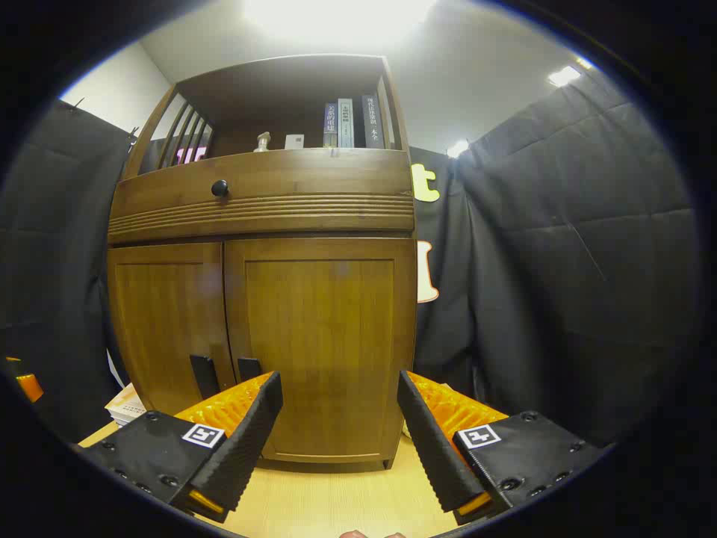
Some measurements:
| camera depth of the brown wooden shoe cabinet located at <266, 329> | 323 mm |
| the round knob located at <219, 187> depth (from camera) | 295 mm |
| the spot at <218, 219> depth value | 310 mm |
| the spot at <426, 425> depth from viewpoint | 85 mm |
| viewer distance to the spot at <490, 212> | 925 mm |
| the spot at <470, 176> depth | 1046 mm |
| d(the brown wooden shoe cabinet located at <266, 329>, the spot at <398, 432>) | 337 mm |
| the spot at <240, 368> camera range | 286 mm |
